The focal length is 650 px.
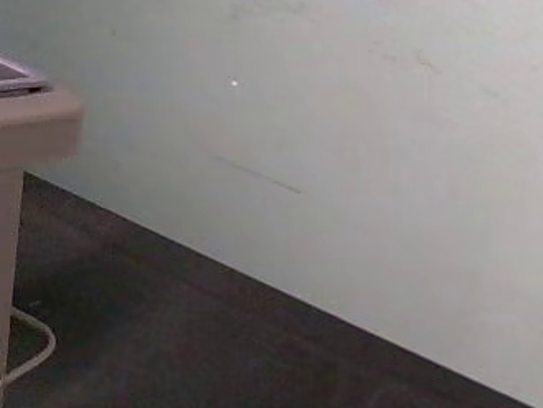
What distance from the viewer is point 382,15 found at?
66.0cm

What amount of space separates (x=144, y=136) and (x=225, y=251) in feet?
0.56

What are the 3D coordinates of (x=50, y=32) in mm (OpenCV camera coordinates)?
(-260, -202, 822)

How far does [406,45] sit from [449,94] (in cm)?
6.6

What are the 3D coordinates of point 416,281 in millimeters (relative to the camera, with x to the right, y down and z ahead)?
(166, 89, 727)

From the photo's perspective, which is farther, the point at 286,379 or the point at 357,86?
the point at 357,86

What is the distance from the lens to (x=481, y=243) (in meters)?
0.68

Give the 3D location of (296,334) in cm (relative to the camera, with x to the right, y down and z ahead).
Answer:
(1.6, 8.2, 40.2)

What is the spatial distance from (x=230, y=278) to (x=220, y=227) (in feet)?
1.21

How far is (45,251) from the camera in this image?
0.42 m

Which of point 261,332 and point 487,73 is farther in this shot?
point 487,73

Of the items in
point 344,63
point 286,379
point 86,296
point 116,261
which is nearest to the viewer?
point 286,379

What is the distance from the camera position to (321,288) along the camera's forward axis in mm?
779

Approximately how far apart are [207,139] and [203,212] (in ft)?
0.30

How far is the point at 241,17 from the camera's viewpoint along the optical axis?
720 millimetres

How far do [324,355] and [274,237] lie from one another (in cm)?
39.8

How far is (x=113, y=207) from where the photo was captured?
0.86 metres

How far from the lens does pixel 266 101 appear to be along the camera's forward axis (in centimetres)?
73.7

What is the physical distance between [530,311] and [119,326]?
482 mm

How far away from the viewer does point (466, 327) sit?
71.9 cm

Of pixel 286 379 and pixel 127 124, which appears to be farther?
pixel 127 124

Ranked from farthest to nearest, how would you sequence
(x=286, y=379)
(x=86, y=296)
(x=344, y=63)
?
(x=344, y=63)
(x=86, y=296)
(x=286, y=379)

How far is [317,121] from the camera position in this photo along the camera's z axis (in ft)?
2.36
